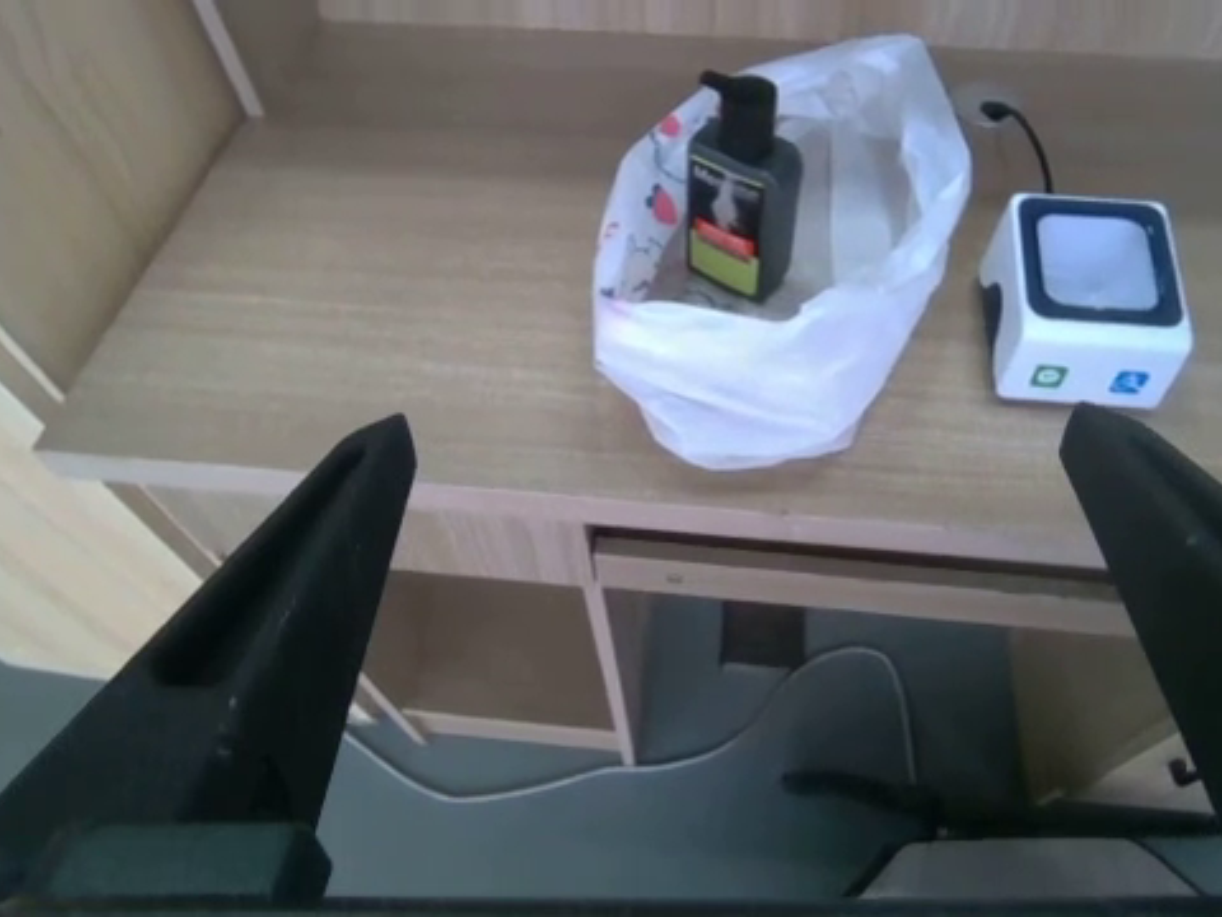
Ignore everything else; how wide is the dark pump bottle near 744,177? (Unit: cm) The dark pump bottle near 744,177: about 6.5 centimeters.
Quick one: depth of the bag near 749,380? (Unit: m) Approximately 0.414 meters.
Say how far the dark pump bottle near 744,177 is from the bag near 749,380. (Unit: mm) I'd say 129 millimeters.
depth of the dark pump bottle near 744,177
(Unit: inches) Roughly 18.3 inches.
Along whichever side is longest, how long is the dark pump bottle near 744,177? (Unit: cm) 12.7 centimeters or so.
